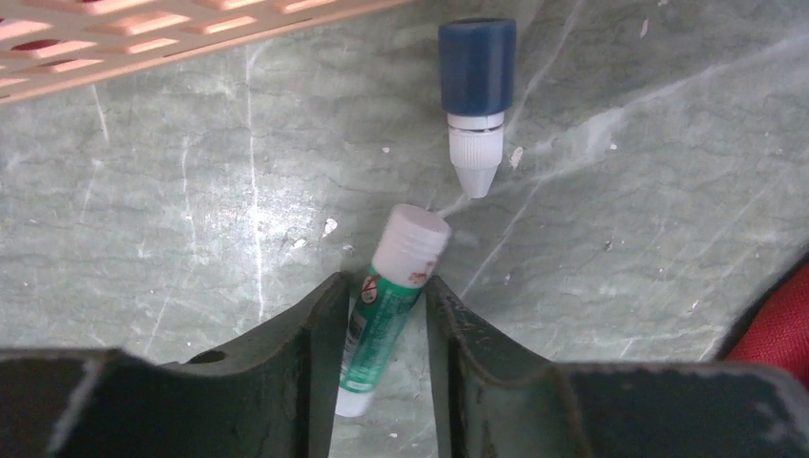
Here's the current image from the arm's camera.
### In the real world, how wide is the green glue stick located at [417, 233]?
About 1.9 centimetres

